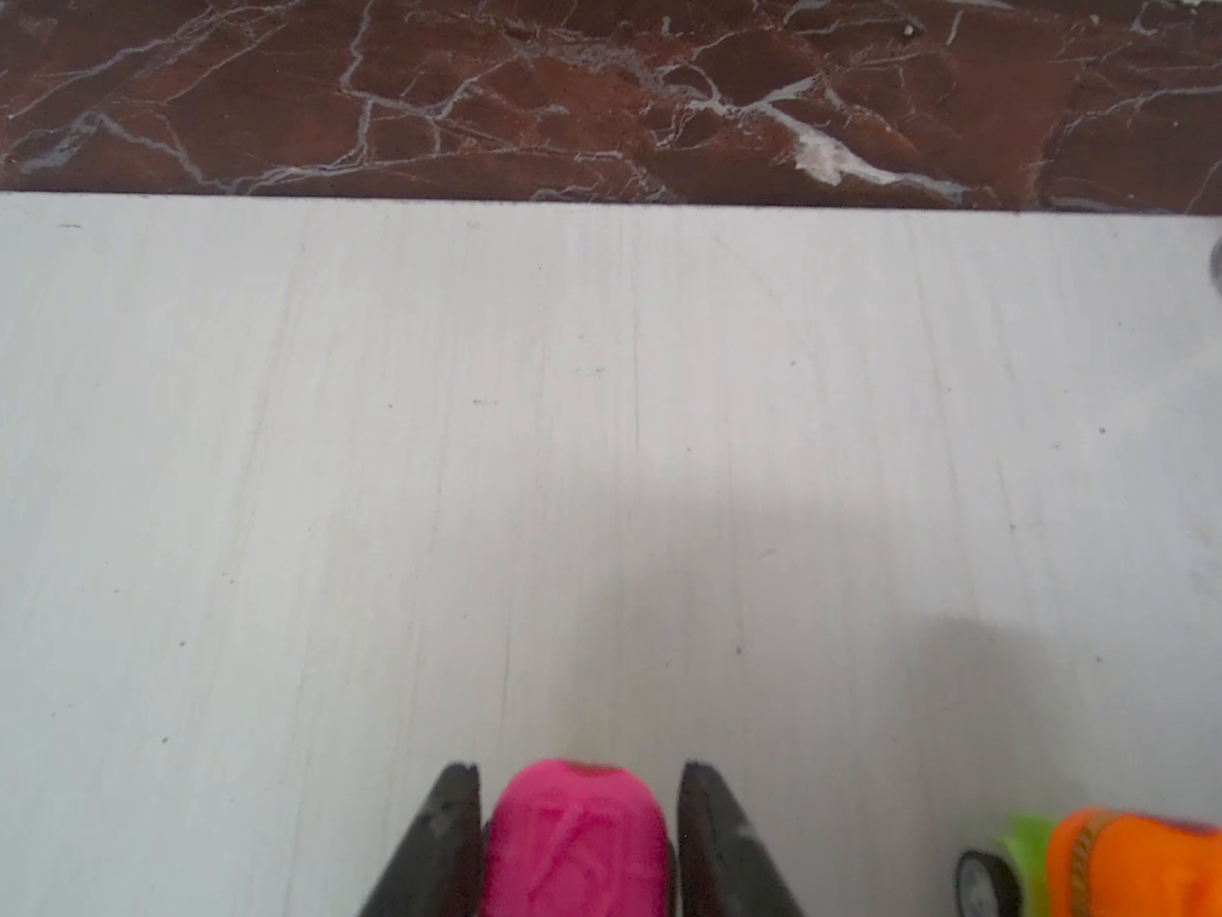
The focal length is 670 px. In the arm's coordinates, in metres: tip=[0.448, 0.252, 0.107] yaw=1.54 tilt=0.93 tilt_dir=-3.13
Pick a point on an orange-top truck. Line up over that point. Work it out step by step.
Orange-top truck: at (1122, 907)
Spot straight below the gripper: (561, 797)
Gap right in the image ≈ 0.071 m
Gap up in the image ≈ -0.012 m
Image right, in the arm's axes = (cos(yaw), sin(yaw)) = (cos(1.54), sin(1.54)) = (0.031, 1.000)
Image up, in the arm's axes = (-sin(yaw), cos(yaw)) = (-1.000, 0.031)
Move = gap right × image right + gap up × image up = 0.071 × (0.031, 1.000) + (-0.012) × (-1.000, 0.031) = (0.014, 0.071) m
Goal = tip + move = (0.448, 0.252) + (0.014, 0.071) = (0.462, 0.323) m
Length of the move = √(0.014² + 0.071²) = 0.072 m
Lined up before moving (within 0.02 m)? 0.072 ≥ 0.02, so no
